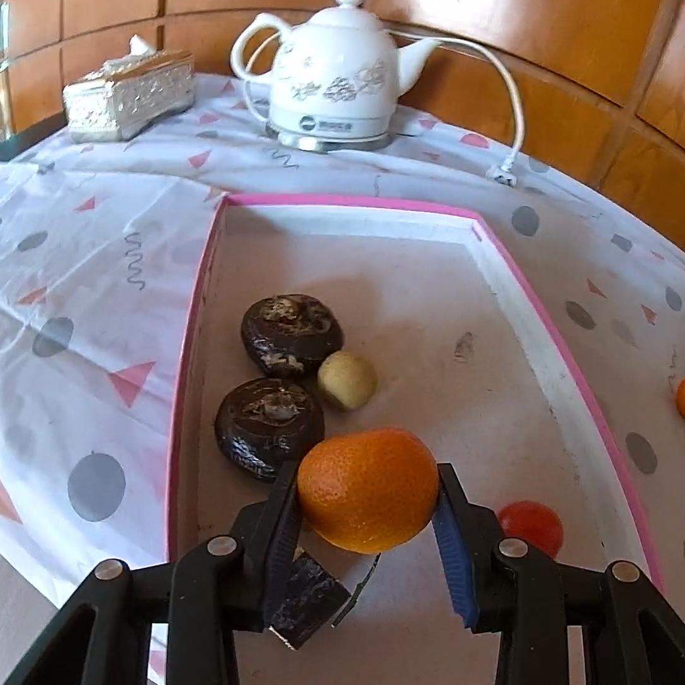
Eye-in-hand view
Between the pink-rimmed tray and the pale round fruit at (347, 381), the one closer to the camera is the pale round fruit.
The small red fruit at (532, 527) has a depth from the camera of 13 cm.
